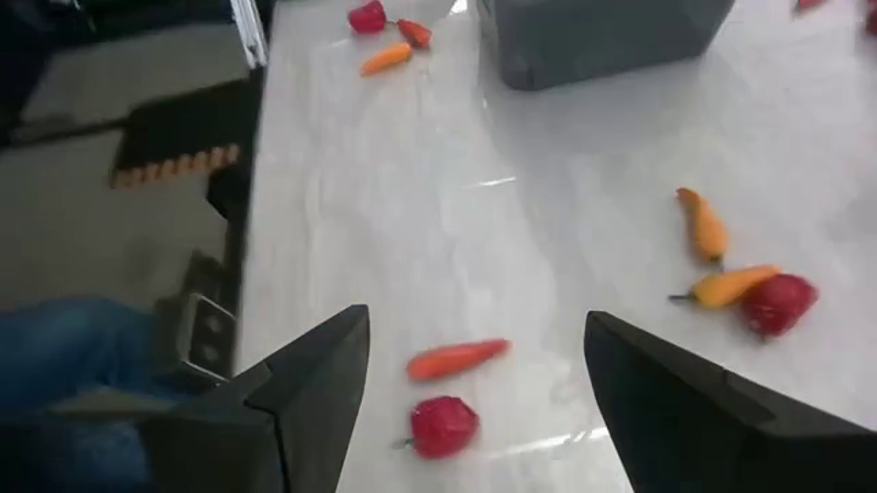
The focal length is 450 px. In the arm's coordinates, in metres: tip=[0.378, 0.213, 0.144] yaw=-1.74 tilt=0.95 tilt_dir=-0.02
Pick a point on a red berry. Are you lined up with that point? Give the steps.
Red berry: pixel (443, 416)
Spot straight below the gripper: (516, 435)
Error right in the picture ≈ -0.035 m
Error up in the picture ≈ 0.006 m
Picture right, in the arm's axes = (cos(yaw), sin(yaw)) = (cos(-1.74), sin(-1.74)) = (-0.168, -0.986)
Picture up, in the arm's axes = (-sin(yaw), cos(yaw)) = (0.986, -0.168)
Move = error right · picture right + error up · picture up = -0.035 · (-0.168, -0.986) + 0.006 · (0.986, -0.168) = (0.012, 0.034) m
New position = tip + move = (0.378, 0.213) + (0.012, 0.034) = (0.390, 0.247) m
Distance to move = √(0.012² + 0.034²) = 0.036 m
Lined up (within 0.02 m)? 0.036 ≥ 0.02, so no
